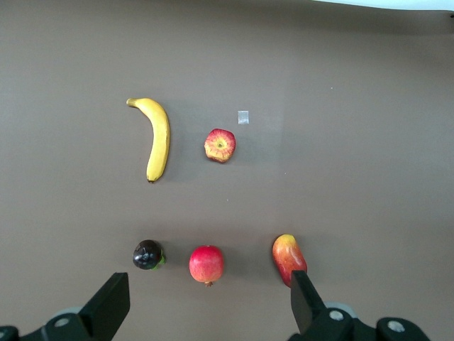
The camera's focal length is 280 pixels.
The vector from the apple near x=220, y=145 to the elongated red-yellow fruit near x=289, y=259 has a length of 11 inches.
The breadth of the small dark fruit near x=147, y=254 is about 3 inches.
The z-distance from the camera to the yellow banana near x=157, y=138 is 23 inches.
The straight-line distance between the yellow banana near x=157, y=138 and the small dark fruit near x=147, y=254 is 10 inches.
